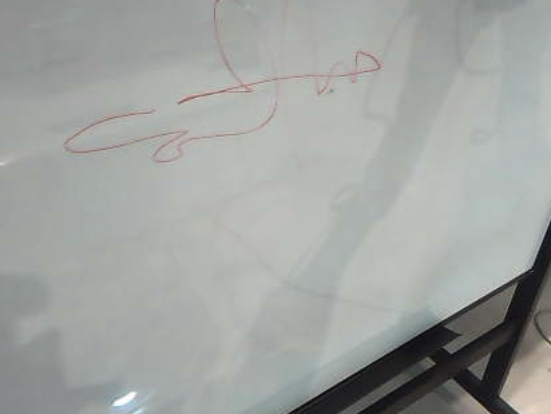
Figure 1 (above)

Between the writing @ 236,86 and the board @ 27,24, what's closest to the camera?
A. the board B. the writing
A. the board
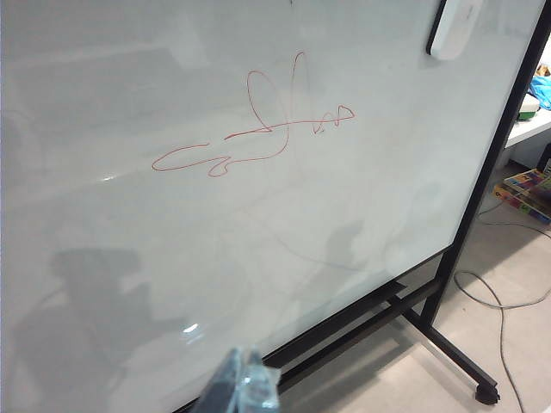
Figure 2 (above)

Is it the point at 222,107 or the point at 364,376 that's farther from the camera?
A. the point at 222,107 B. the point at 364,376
B. the point at 364,376
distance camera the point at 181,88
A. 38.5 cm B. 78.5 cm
A. 38.5 cm
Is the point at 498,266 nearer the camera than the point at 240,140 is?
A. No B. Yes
A. No
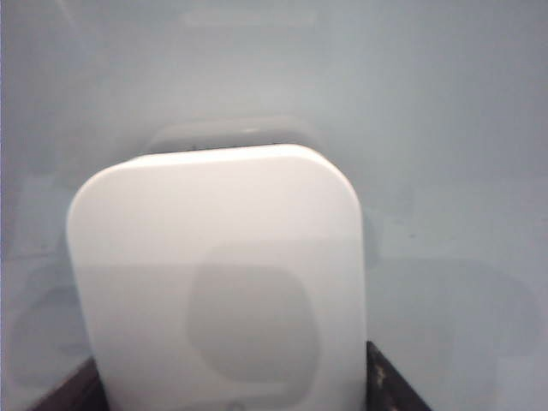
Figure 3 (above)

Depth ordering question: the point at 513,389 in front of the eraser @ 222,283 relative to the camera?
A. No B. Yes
A. No
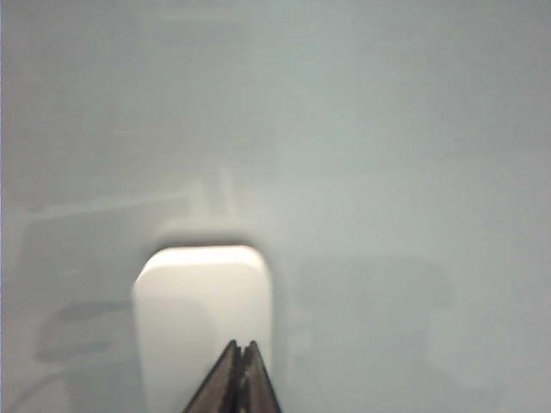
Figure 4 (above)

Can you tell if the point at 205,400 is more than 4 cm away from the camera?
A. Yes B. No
A. Yes
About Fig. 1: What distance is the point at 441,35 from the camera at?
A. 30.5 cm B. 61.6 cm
B. 61.6 cm
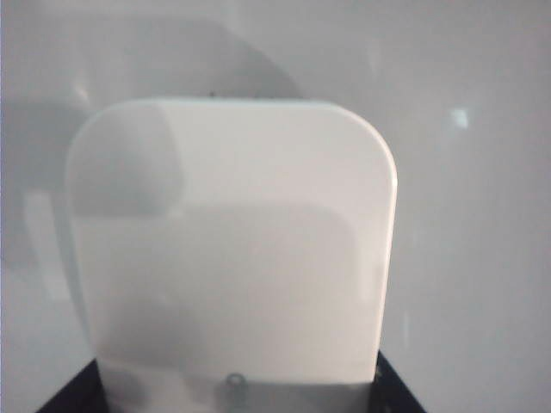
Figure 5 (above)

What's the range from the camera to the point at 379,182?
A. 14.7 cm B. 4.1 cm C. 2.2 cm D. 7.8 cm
D. 7.8 cm
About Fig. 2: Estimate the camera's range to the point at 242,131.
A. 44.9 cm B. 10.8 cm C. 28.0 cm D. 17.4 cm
A. 44.9 cm
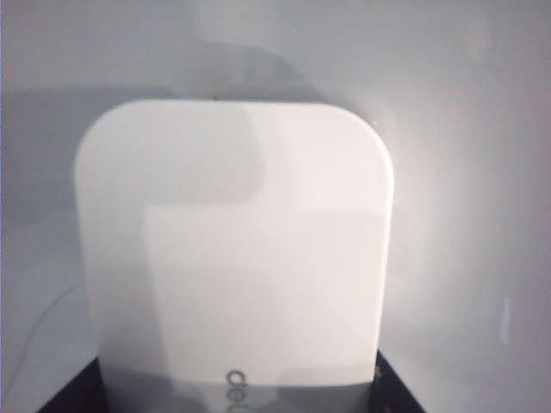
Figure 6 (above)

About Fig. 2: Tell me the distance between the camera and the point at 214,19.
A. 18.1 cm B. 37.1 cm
B. 37.1 cm
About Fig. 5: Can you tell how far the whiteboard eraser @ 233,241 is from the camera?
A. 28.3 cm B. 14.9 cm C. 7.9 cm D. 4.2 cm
C. 7.9 cm
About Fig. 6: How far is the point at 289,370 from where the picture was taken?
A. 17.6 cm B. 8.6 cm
B. 8.6 cm
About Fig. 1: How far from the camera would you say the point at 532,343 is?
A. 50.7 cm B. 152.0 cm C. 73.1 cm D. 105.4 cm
B. 152.0 cm
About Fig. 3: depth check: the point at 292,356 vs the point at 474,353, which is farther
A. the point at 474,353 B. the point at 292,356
A. the point at 474,353
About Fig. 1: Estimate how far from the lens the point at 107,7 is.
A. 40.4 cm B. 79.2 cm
A. 40.4 cm
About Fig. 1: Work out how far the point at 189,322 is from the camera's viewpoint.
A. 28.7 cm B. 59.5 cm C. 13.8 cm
B. 59.5 cm
